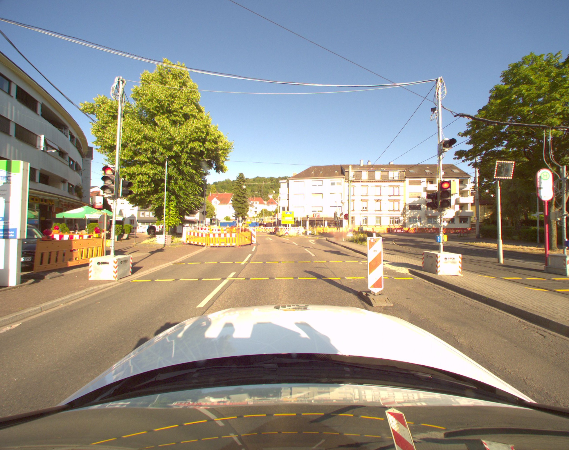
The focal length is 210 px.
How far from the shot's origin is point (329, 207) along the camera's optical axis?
48.1 meters

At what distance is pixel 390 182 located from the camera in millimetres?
47060

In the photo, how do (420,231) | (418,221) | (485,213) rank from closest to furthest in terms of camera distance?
1. (420,231)
2. (418,221)
3. (485,213)

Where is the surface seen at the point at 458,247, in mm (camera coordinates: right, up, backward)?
(12947, -1771, -16187)

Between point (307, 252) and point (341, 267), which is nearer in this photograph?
point (341, 267)

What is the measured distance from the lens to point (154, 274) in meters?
6.95

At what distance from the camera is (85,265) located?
8163mm

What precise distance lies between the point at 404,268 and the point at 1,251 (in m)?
11.2

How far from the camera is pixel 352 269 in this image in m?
7.38

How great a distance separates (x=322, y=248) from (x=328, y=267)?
6.43m

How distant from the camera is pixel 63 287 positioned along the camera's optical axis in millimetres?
5230

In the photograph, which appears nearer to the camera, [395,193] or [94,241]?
[94,241]

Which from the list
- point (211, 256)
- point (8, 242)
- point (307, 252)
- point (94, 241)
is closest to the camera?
point (8, 242)

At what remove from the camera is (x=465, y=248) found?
1549cm

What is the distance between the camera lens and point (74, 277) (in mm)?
6337

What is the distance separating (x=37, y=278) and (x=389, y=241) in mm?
23405

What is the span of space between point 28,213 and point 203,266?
4.72m

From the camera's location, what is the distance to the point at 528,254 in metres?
11.9

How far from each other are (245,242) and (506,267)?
14115 mm

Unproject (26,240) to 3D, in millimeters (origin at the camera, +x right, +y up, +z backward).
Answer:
(-6743, -434, -5485)

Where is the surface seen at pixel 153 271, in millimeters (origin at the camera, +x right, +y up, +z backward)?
(-4776, -1669, -7511)

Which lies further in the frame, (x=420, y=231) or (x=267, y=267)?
(x=420, y=231)

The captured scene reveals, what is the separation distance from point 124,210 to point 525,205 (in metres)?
84.5
